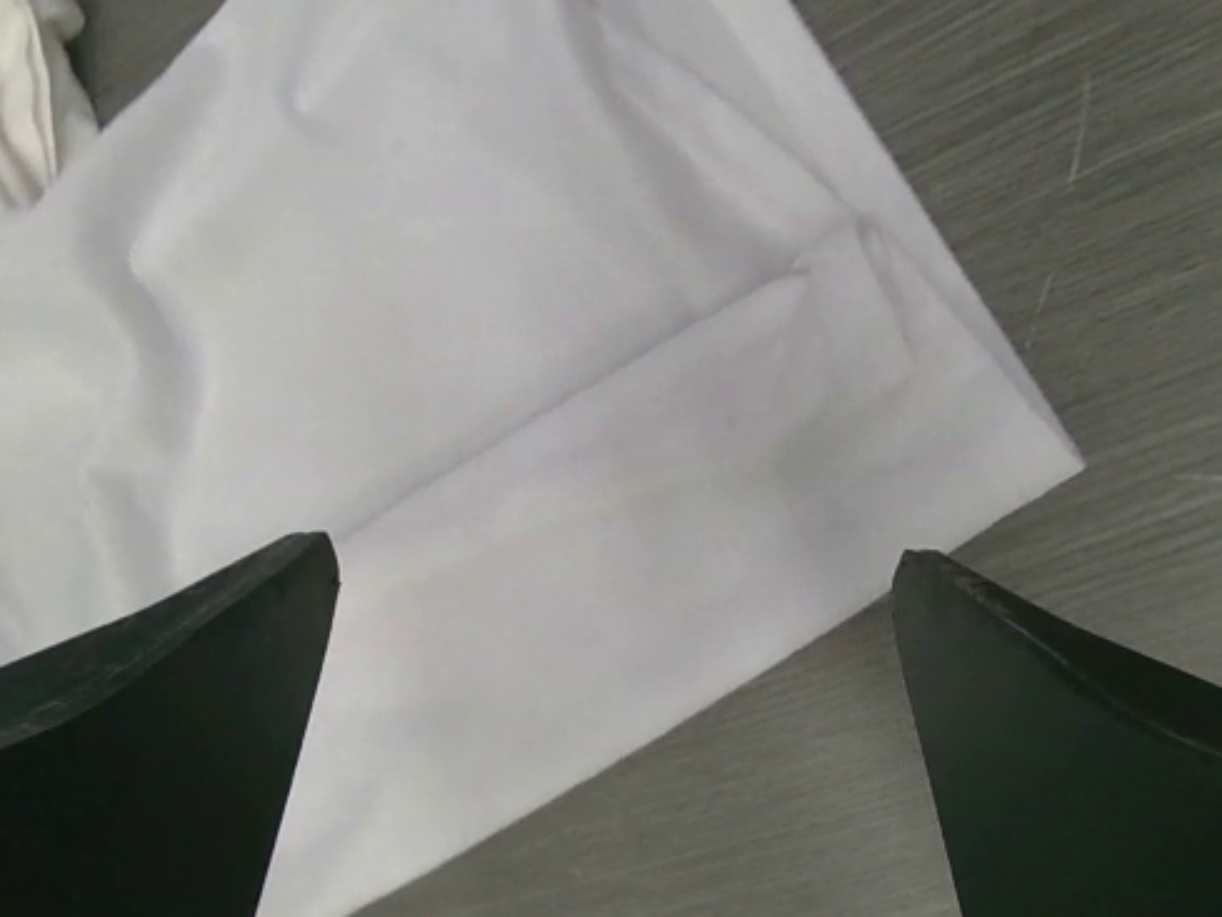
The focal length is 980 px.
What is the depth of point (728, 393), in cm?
28.3
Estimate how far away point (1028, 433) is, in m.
0.257
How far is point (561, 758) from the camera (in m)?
0.301
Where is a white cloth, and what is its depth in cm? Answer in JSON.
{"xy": [503, 258], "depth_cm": 30.5}
